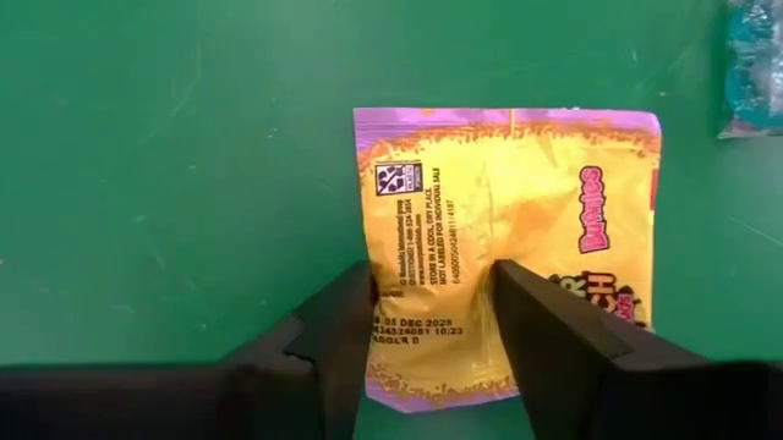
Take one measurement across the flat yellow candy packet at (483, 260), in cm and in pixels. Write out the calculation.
True size ≈ 7.8 cm
Edges: (370, 260), (652, 260)
Apparent size = 652 - 370 = 282 px
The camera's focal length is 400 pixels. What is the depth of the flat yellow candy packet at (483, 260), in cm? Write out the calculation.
Depth = focal length * true size / apparent size = 400 * 7.8 / 282 = 11.1 cm
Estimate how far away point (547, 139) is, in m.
0.108
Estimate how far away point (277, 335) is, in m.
0.066
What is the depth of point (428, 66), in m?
0.107
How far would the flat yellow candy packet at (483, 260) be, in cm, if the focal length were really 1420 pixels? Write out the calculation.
Depth = focal length * true size / apparent size = 1420 * 7.8 / 282 = 39.3 cm
